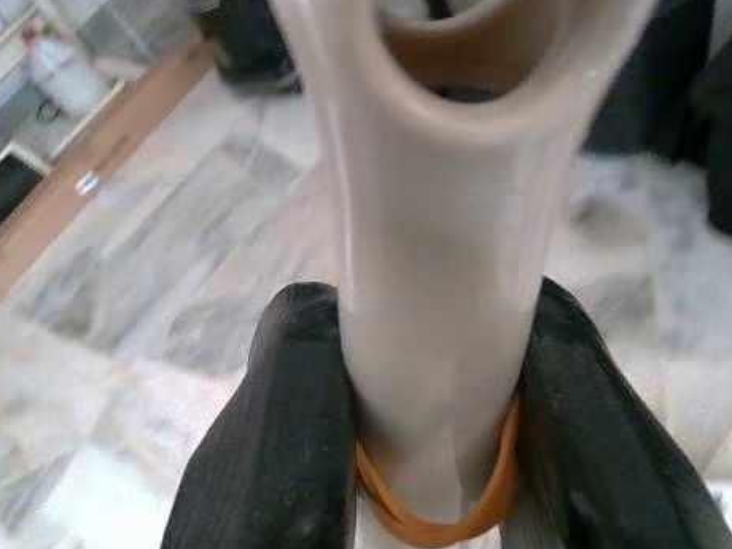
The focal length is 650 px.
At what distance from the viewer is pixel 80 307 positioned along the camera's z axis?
1338mm

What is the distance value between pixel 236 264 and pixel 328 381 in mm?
1175

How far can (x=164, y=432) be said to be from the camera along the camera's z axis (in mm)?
1070

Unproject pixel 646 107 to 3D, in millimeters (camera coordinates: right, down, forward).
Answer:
(389, -231, 890)

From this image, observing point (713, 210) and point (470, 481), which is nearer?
point (470, 481)

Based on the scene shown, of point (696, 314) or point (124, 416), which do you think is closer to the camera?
point (696, 314)

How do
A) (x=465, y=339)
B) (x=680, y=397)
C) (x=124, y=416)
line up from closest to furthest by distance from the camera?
1. (x=465, y=339)
2. (x=680, y=397)
3. (x=124, y=416)

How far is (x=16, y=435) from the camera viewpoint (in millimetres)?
1211

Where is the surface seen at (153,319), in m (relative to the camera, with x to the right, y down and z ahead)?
(-0.401, 0.084, 1.229)

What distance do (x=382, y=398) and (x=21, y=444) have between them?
1.325 meters

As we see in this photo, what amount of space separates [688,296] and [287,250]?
26.05 inches

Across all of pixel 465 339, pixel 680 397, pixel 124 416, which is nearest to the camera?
pixel 465 339

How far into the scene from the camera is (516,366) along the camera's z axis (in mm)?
72

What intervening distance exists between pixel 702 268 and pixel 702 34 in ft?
1.017

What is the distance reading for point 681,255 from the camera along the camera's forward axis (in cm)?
87.9

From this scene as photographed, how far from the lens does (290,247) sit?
1.182 metres

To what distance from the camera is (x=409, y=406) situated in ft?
0.226

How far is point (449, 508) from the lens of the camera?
7.8 centimetres

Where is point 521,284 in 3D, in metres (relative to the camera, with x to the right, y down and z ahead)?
(0.016, 0.001, 0.066)

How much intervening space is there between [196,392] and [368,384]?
1.075 metres

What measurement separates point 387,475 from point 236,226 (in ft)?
4.043

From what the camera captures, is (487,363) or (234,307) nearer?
(487,363)

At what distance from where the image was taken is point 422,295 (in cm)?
6.1
